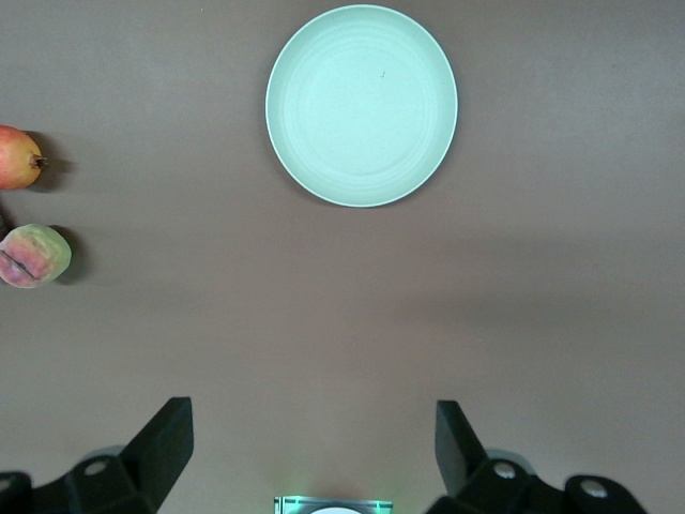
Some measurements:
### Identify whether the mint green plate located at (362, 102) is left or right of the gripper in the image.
right

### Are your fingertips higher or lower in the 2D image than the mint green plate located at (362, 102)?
lower

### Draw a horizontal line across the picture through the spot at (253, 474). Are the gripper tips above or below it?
above

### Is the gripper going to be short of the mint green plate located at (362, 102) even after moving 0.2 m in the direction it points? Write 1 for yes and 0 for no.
1

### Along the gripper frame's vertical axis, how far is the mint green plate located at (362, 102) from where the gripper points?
0.209 m up

